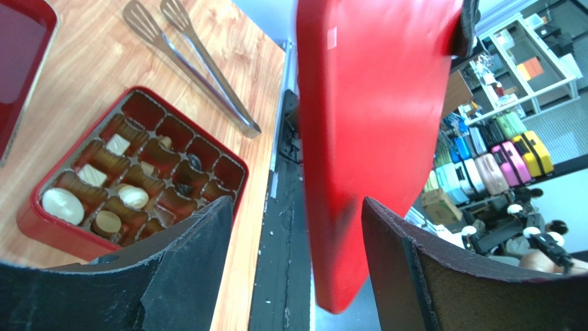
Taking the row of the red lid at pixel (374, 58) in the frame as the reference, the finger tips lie below it.
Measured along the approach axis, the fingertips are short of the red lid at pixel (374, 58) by 37mm.
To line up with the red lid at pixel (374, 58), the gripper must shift right.
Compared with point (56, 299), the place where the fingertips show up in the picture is higher.
